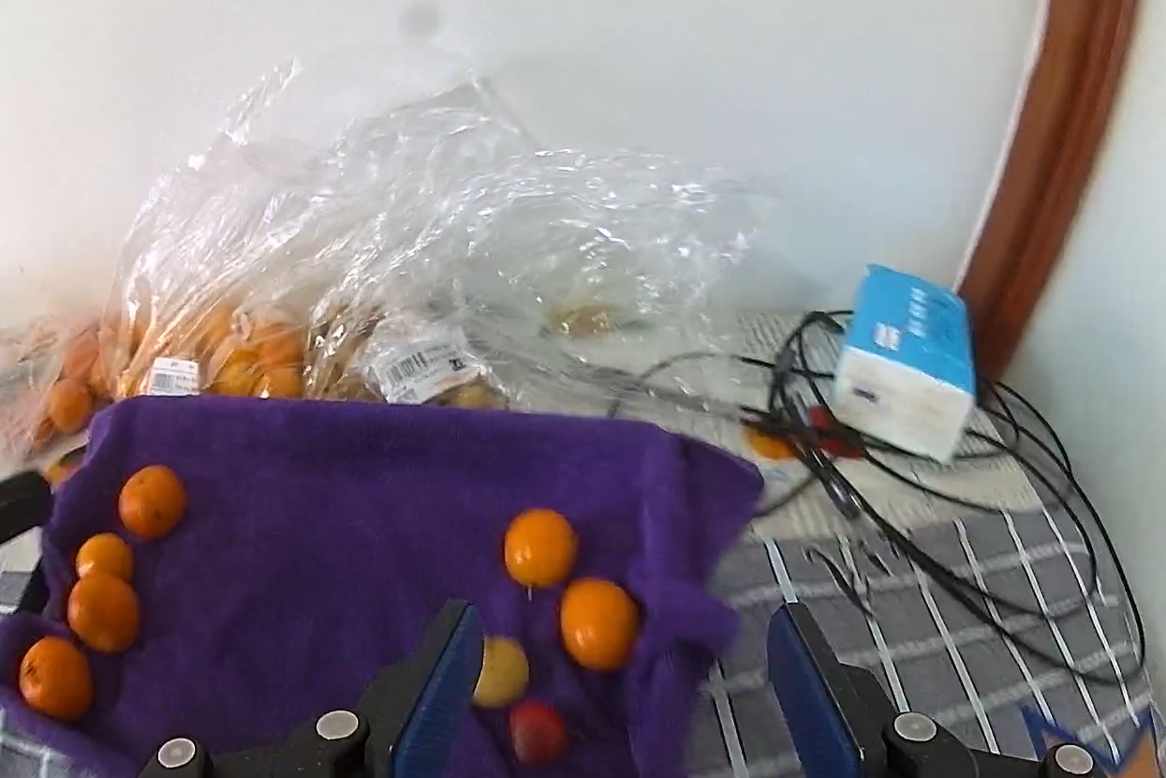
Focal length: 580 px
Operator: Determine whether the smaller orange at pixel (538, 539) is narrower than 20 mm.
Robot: No.
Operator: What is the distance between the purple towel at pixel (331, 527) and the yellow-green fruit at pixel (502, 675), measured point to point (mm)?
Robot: 123 mm.
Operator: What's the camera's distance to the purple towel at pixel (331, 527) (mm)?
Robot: 257 mm.
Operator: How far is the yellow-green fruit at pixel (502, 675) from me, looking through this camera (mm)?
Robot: 201 mm.
